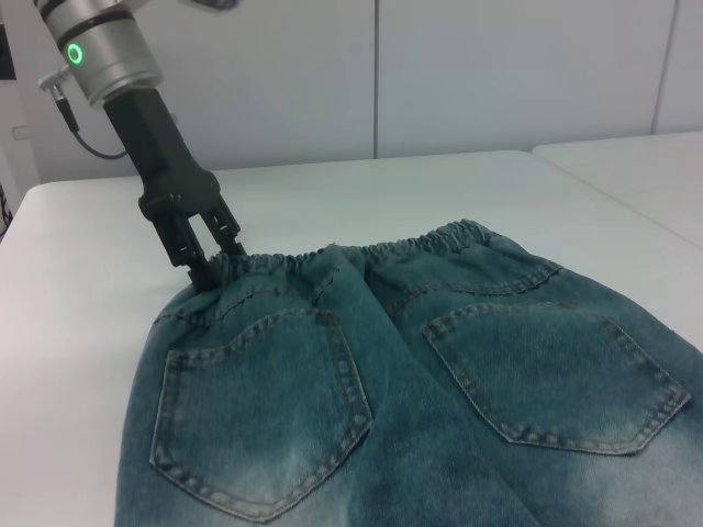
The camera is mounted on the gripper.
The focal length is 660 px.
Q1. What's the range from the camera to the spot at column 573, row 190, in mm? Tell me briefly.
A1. The range from the camera to the spot at column 573, row 190 is 709 mm.

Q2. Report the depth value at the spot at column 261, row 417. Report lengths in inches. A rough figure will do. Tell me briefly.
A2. The spot at column 261, row 417 is at a depth of 14 in.

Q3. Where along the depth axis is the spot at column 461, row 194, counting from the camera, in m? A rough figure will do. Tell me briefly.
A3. Along the camera's viewing axis, the spot at column 461, row 194 is 0.70 m out.

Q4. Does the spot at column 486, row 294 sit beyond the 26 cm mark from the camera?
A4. Yes

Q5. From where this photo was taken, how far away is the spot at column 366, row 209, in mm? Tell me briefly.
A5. In camera coordinates, the spot at column 366, row 209 has a depth of 667 mm.

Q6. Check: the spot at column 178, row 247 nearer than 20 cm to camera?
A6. No

